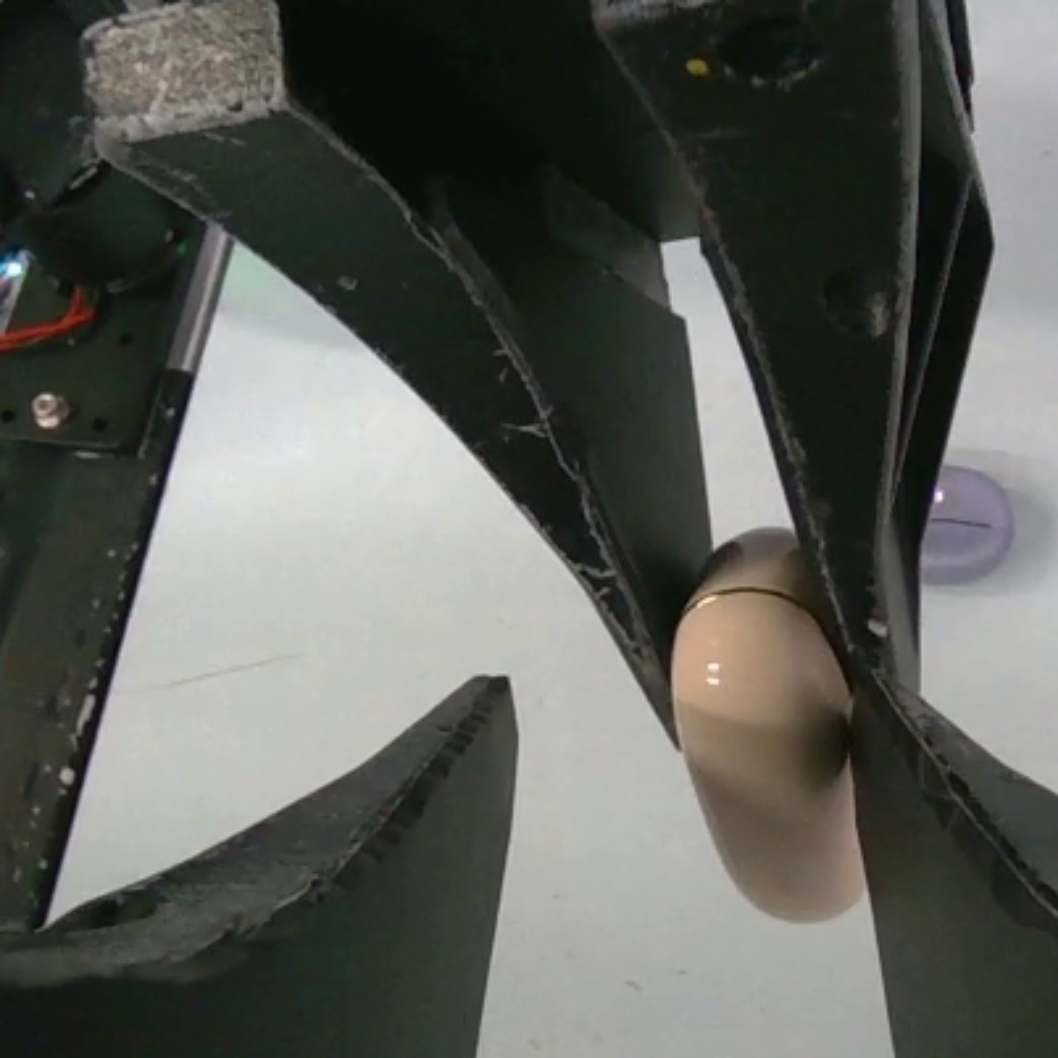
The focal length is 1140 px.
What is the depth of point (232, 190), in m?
0.101
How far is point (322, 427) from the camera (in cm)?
47.8
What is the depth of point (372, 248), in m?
0.110
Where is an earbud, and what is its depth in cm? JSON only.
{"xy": [756, 677], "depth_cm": 14.1}
